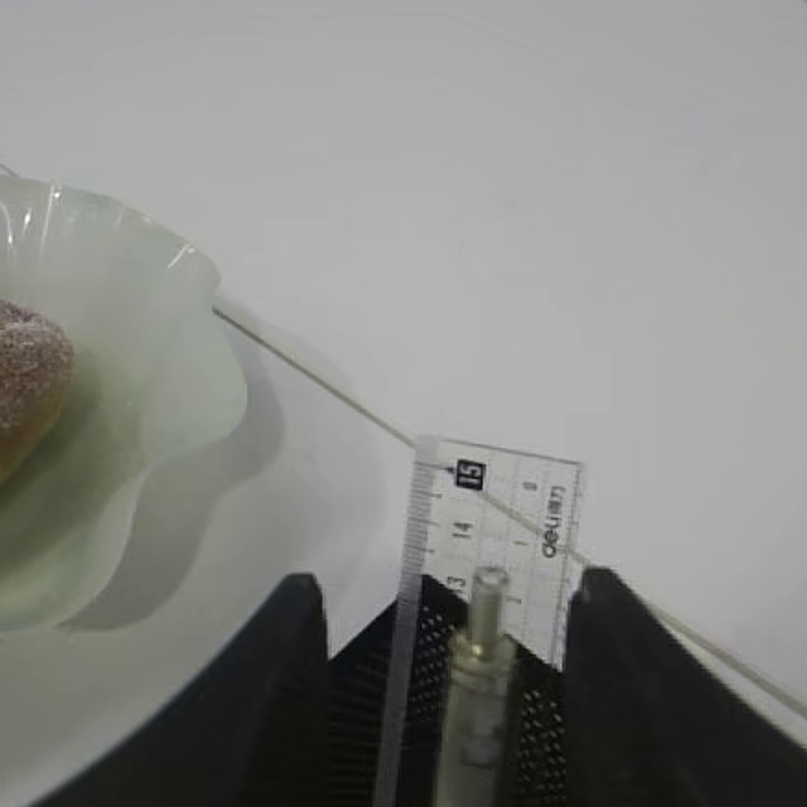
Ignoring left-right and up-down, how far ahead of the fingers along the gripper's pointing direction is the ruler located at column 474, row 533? around 1.4 inches
